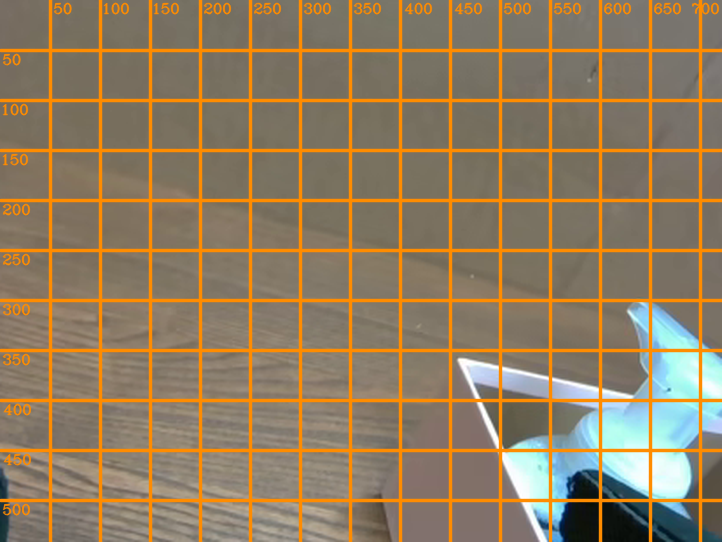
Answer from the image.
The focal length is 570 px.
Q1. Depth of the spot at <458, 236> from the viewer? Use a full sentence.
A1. The z-distance from the camera to the spot at <458, 236> is 64.4 centimeters.

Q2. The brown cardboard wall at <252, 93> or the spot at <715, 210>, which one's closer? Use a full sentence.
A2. Between the spot at <715, 210> and the brown cardboard wall at <252, 93>, the one closer to the camera is the brown cardboard wall at <252, 93>.

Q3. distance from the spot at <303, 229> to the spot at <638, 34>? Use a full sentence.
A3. The distance from the spot at <303, 229> to the spot at <638, 34> is 36.4 centimeters.

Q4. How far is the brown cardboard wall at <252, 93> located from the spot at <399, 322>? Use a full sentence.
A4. Between the brown cardboard wall at <252, 93> and the spot at <399, 322>, the distance is 26.0 centimeters.

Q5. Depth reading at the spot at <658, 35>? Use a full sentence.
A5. The spot at <658, 35> lies at roughly 56.2 centimeters from the camera.

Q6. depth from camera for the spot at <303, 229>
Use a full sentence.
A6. The depth of the spot at <303, 229> is 61.3 centimeters.

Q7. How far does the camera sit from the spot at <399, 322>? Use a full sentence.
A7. From the look of it, the spot at <399, 322> is 51.1 centimeters from the camera.

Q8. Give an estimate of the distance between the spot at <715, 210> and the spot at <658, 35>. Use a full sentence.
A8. distance from the spot at <715, 210> to the spot at <658, 35> is roughly 20.8 centimeters

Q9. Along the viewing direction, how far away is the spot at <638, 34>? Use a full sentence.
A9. From the viewpoint of this photo, the spot at <638, 34> is 55.9 centimeters away.

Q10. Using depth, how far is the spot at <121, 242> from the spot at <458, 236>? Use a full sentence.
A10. The segment joining the spot at <121, 242> and the spot at <458, 236> has a length of 35.8 centimeters.

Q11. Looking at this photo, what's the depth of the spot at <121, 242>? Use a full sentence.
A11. The range from the camera to the spot at <121, 242> is 45.9 centimeters.

